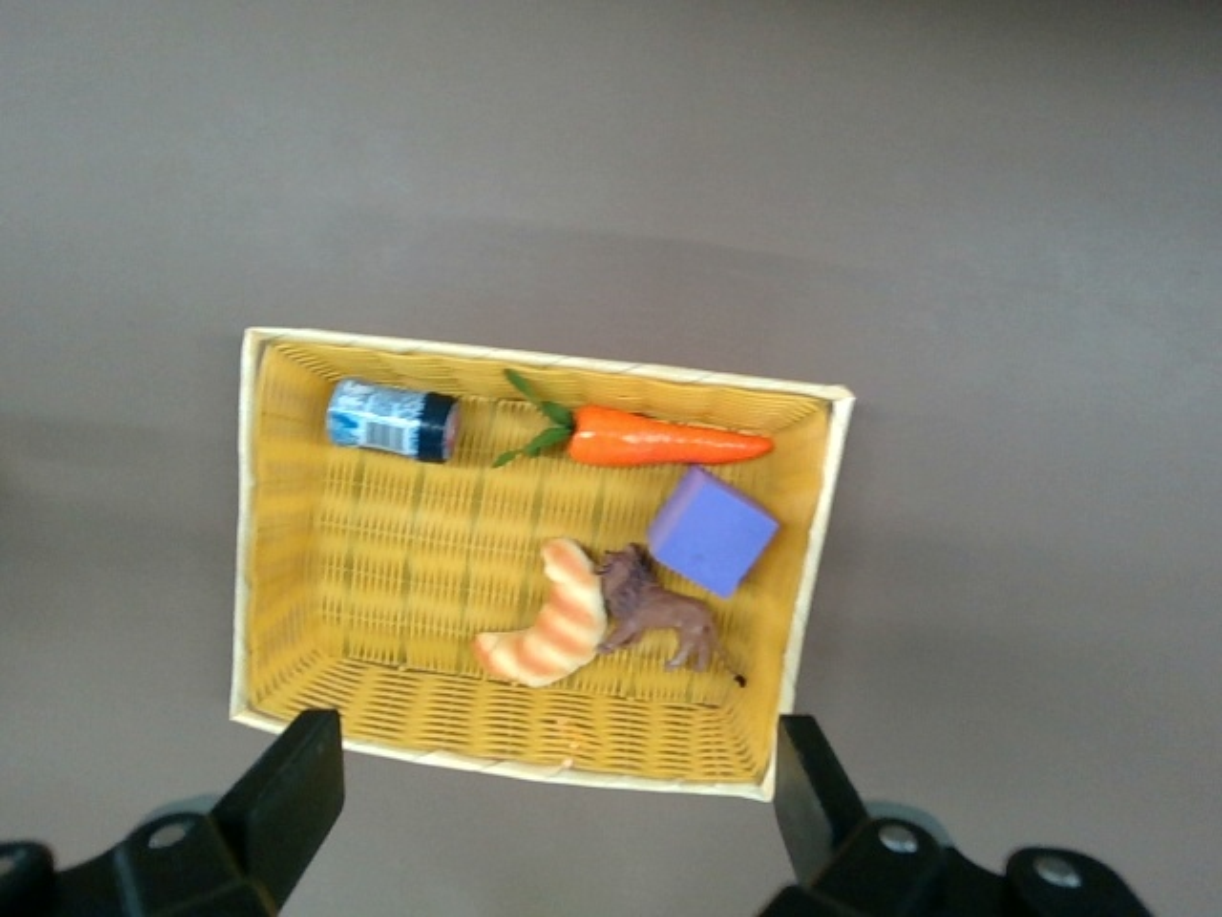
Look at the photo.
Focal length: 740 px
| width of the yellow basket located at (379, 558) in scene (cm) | 38.4 |
